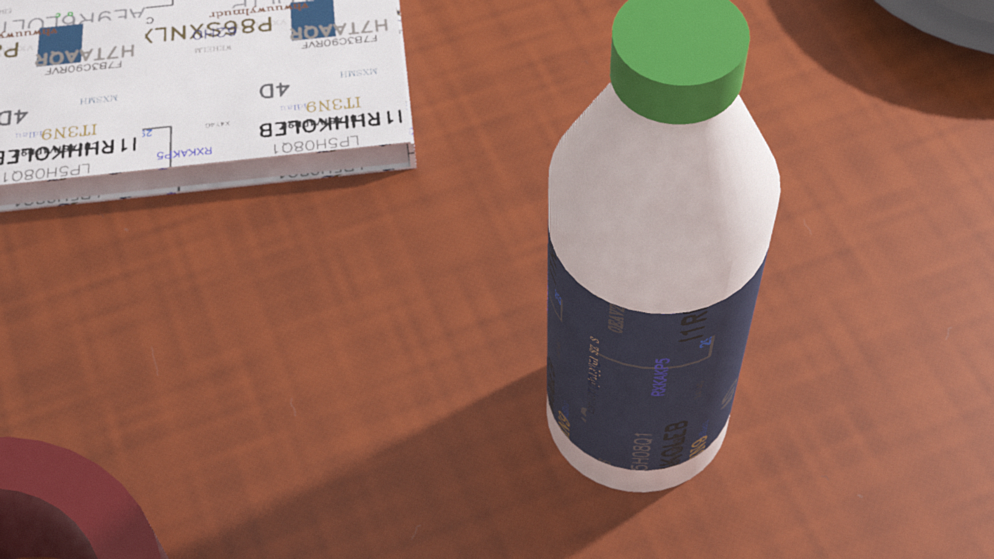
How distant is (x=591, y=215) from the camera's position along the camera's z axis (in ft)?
1.128

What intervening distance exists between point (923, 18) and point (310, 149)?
22.7 cm

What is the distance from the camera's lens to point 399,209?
0.505 m

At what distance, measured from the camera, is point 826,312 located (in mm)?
477

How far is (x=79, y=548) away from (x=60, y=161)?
14.8cm

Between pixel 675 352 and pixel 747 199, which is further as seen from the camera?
pixel 675 352

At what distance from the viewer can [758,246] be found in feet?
1.153

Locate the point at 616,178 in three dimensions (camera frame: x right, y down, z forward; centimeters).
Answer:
(2.8, -2.4, 33.5)

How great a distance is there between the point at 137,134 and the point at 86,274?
0.053 metres

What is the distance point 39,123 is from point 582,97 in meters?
0.195

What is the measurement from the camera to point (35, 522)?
1.357ft

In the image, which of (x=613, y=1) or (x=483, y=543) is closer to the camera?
(x=483, y=543)

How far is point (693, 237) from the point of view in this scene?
33.8 cm

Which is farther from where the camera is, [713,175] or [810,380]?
[810,380]

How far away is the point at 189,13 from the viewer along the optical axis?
539 mm

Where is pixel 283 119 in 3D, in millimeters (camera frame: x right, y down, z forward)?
(-75, -56, 509)

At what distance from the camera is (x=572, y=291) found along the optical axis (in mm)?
370
